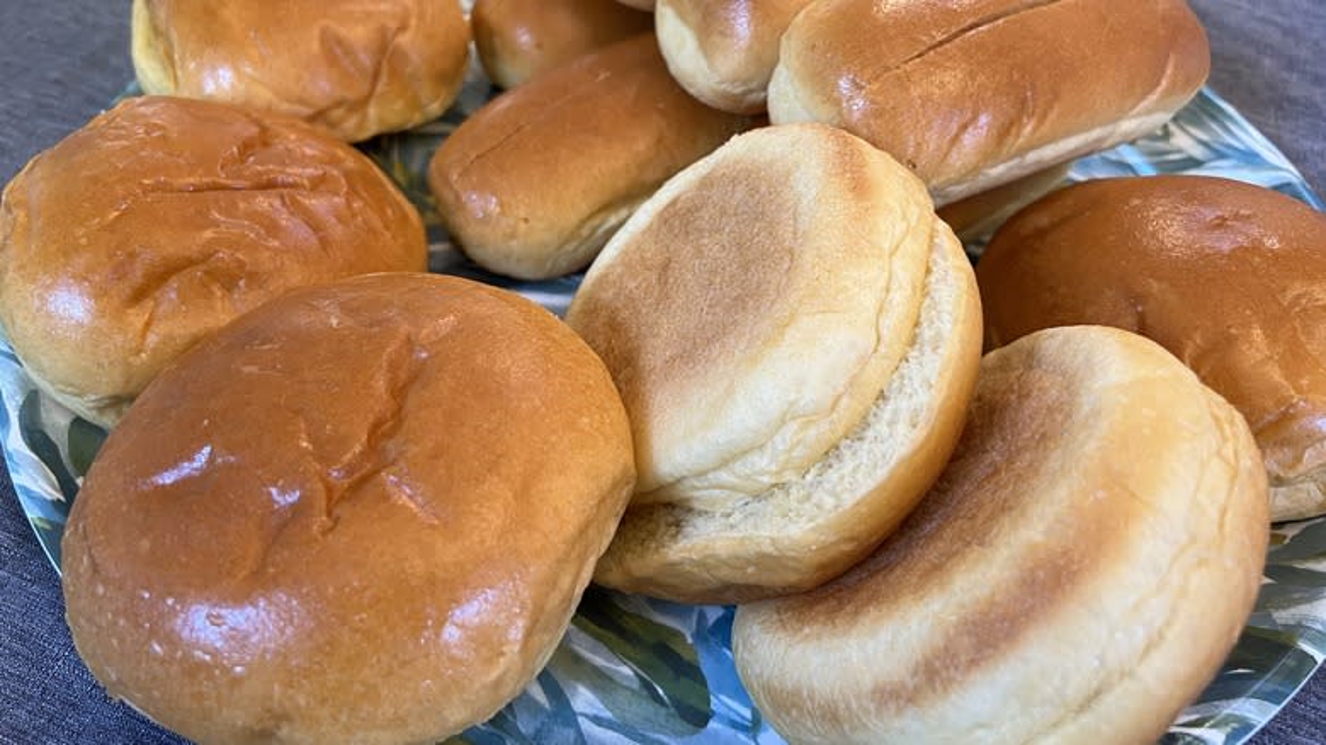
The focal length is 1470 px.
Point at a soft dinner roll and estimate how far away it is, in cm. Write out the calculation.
Location: (779, 363)
Edge pixels: (718, 601), (840, 131)
Size in the image = √((840 - 718)² + (601 - 131)²) = 486 px
Actual size ≈ 9.0 cm
Depth = focal length · actual size / size in the image = 1470 · 9.0 / 486 = 27.2 cm
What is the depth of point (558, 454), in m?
0.26
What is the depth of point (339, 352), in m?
0.27
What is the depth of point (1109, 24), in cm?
32.6
